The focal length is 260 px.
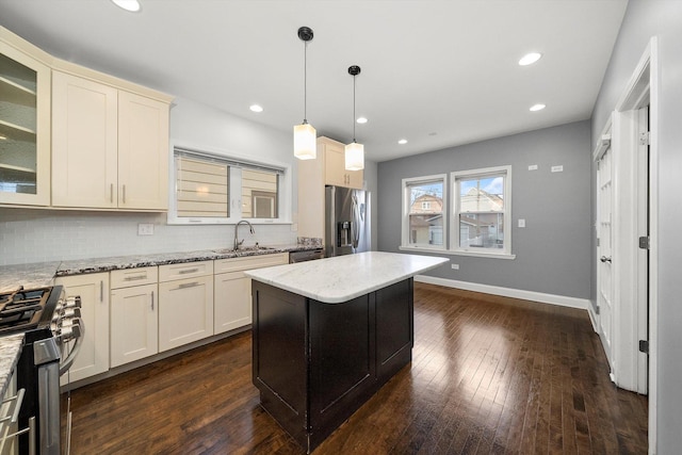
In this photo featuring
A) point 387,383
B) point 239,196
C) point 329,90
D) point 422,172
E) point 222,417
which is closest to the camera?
point 222,417

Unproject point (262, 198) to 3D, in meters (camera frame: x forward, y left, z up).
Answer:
(3.73, 1.14, 0.42)

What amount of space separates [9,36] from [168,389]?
261 centimetres

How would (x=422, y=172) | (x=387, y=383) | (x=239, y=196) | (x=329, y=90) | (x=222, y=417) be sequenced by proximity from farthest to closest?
(x=422, y=172) → (x=239, y=196) → (x=329, y=90) → (x=387, y=383) → (x=222, y=417)

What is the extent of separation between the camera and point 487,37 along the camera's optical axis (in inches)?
77.8

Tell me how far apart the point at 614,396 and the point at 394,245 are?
3.99 m

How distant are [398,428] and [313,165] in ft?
10.7

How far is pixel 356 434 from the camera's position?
5.02 feet

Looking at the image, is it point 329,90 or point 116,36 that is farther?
point 329,90

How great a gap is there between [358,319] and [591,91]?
3466 millimetres

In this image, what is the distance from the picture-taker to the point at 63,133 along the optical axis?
77.9 inches

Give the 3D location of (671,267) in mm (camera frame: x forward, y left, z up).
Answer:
(1087, -1396, -171)

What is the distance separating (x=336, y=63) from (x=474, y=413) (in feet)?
9.50

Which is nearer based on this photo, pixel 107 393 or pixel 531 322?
pixel 107 393

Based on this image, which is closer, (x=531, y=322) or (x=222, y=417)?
(x=222, y=417)

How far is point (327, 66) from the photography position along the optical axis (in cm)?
233

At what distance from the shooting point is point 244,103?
304cm

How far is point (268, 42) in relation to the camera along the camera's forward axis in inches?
79.3

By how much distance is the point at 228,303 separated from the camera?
2730 mm

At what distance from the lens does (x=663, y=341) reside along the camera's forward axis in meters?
1.14

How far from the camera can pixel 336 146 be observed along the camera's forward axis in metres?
4.02

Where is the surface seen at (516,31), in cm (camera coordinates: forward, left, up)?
(191, -130, 145)

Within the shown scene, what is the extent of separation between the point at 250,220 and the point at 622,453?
3.74 meters
